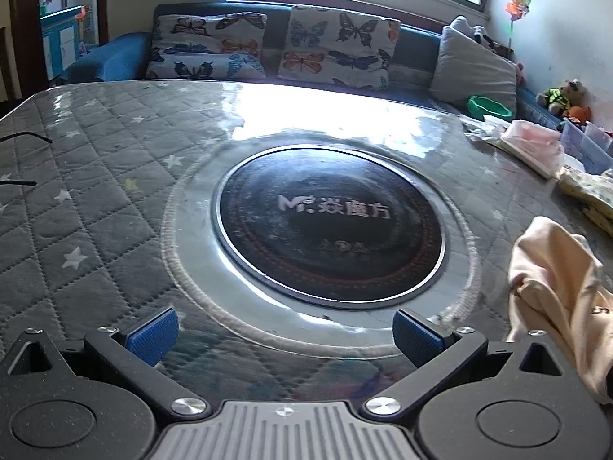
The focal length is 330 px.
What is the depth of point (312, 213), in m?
0.313
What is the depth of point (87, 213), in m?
0.276
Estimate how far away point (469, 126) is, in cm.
53.9
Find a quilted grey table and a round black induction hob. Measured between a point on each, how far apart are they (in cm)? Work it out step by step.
Quilted grey table: at (60, 183), depth ≈ 30.4 cm
Round black induction hob: at (329, 223), depth ≈ 30.5 cm
Difference in the image plane ≈ 29.2 cm
Depth difference = 30.5 - 30.4 = 0.1 cm
Straight-line distance = sqrt(difference in the image plane^2 + depth difference^2) = sqrt(29.2^2 + 0.1^2) = 29.2 cm
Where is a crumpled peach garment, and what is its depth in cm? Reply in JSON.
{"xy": [563, 287], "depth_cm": 21.6}
